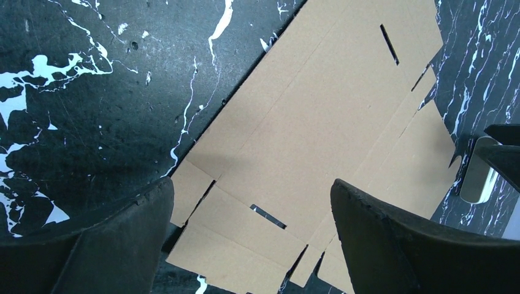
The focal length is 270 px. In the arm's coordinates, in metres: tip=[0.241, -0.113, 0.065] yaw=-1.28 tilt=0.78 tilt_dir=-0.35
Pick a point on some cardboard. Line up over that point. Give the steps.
Cardboard: pixel (320, 122)
Spot straight below the gripper: (216, 158)
Error right in the image ≈ 0.096 m
Error up in the image ≈ 0.018 m
Image right, in the arm's axes = (cos(yaw), sin(yaw)) = (cos(-1.28), sin(-1.28)) = (0.287, -0.958)
Image up, in the arm's axes = (-sin(yaw), cos(yaw)) = (0.958, 0.287)
Move = error right × image right + error up × image up = 0.096 × (0.287, -0.958) + 0.018 × (0.958, 0.287) = (0.045, -0.087) m
New position = tip + move = (0.241, -0.113) + (0.045, -0.087) = (0.286, -0.200) m
Length of the move = √(0.045² + (-0.087)²) = 0.098 m
Lined up before the move (within 0.02 m)? 0.098 ≥ 0.02, so no
